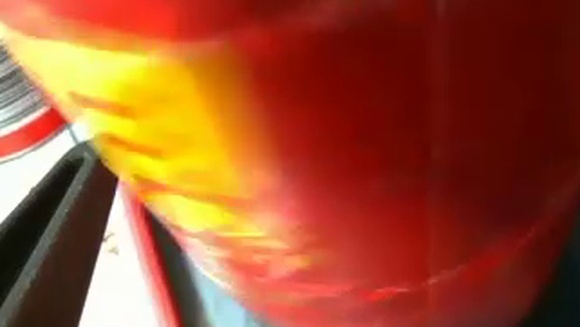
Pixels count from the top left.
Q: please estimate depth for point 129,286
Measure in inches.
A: 7.5
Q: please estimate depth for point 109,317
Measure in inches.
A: 7.5
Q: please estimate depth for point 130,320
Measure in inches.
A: 7.3
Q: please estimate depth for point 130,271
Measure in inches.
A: 7.6
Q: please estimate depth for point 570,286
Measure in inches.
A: 6.0
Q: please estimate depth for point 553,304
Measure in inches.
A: 6.0
